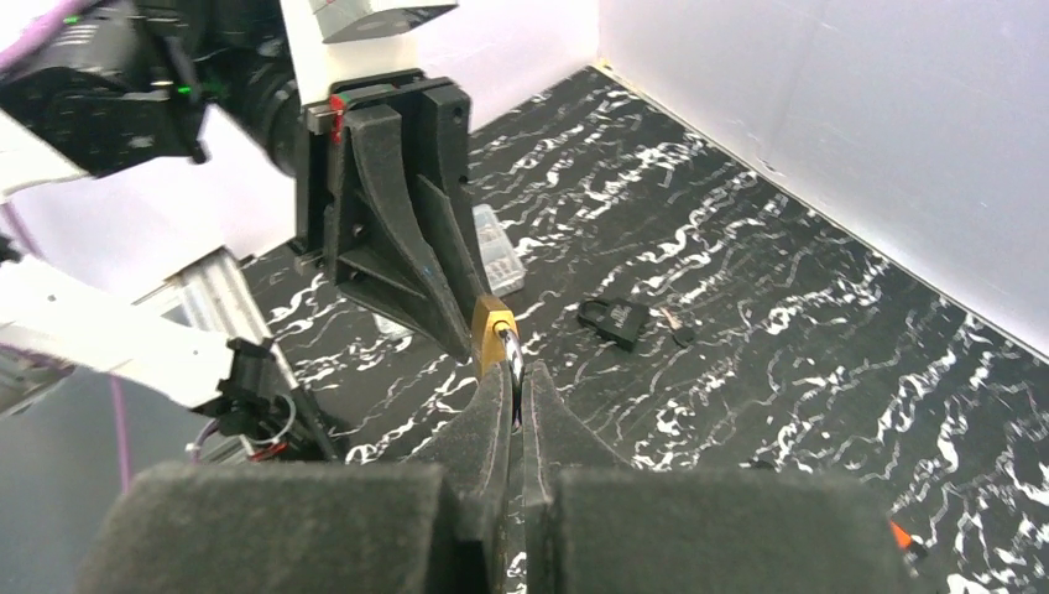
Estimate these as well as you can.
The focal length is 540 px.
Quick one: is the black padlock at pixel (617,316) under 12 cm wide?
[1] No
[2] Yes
2

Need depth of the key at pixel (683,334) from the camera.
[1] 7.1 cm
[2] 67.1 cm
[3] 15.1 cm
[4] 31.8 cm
2

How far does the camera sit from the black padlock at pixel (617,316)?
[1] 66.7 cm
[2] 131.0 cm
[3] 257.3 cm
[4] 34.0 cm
1

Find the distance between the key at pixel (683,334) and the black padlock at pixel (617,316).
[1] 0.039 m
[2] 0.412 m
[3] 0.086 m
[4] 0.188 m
3

